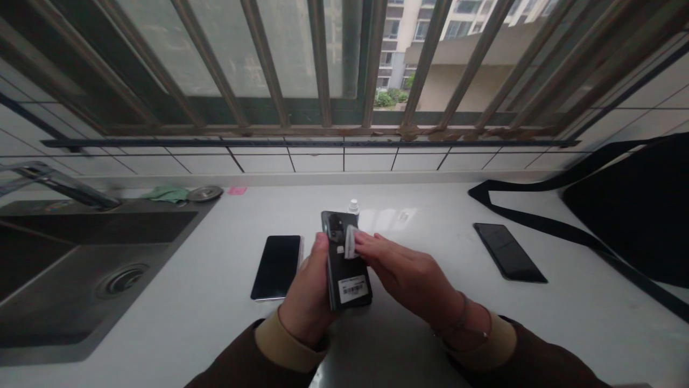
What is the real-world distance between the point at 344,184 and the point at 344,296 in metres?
0.387

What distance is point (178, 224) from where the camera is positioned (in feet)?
1.360

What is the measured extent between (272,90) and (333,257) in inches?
17.35

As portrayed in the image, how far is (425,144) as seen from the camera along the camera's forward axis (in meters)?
0.468

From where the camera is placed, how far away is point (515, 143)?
480mm

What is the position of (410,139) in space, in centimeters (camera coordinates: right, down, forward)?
(15.9, -19.4, 45.3)

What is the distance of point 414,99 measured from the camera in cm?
39.1

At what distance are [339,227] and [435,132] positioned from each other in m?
0.412

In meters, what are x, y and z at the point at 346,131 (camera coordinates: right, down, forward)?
(-0.009, -0.209, 0.430)

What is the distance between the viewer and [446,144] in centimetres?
47.2

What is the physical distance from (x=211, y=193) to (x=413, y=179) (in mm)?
614

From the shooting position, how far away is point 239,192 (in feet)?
1.710

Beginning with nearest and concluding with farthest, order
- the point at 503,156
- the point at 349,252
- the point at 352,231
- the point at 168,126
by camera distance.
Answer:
the point at 349,252
the point at 352,231
the point at 168,126
the point at 503,156

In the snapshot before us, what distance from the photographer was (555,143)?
0.490m

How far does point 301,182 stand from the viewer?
0.540m

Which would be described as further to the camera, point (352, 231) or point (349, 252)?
point (352, 231)

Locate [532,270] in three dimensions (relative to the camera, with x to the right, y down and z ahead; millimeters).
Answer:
(355, 197, 336)

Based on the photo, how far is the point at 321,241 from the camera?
22.3cm

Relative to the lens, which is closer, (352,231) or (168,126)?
(352,231)

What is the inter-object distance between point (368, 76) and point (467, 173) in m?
0.460

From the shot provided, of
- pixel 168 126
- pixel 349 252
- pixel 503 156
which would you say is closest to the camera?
pixel 349 252

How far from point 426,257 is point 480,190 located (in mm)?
460
